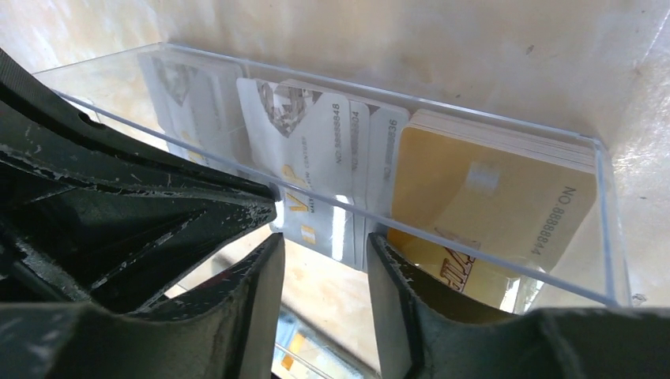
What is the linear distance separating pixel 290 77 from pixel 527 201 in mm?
98

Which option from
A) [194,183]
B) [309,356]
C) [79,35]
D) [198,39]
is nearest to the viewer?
[194,183]

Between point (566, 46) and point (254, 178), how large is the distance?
129 mm

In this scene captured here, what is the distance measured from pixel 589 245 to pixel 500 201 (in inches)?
1.26

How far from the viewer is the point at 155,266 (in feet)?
0.457

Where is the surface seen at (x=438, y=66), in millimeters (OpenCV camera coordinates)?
(33, -40, 108)

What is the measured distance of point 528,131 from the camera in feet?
0.340

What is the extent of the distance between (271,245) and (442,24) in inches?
3.59

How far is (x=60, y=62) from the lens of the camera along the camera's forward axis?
9.47 inches

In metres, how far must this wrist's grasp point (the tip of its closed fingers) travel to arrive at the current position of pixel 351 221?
0.013

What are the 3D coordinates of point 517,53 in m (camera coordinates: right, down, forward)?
(0.051, -0.039, 0.095)

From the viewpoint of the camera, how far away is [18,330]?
3.2 cm

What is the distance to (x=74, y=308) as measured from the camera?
0.033 m

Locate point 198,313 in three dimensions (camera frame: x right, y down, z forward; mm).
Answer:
(-27, 24, 66)

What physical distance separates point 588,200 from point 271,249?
95 mm

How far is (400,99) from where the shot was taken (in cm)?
12.0

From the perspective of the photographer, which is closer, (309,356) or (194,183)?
(194,183)

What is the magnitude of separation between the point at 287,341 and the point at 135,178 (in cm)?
21.1

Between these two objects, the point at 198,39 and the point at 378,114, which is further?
the point at 198,39

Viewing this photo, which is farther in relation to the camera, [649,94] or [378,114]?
[378,114]

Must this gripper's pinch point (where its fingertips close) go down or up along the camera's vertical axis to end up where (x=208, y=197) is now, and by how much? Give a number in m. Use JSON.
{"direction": "up", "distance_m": 0.018}

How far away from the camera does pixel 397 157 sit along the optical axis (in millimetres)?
121

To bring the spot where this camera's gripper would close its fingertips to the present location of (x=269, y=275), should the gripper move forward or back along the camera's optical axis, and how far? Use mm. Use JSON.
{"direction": "back", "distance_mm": 39}

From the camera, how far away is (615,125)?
0.092 metres

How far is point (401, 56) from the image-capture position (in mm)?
112

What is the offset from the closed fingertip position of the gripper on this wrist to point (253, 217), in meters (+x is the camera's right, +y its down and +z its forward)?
(-0.034, -0.009, 0.009)

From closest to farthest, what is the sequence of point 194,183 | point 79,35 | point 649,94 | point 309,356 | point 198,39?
point 649,94 < point 194,183 < point 198,39 < point 79,35 < point 309,356
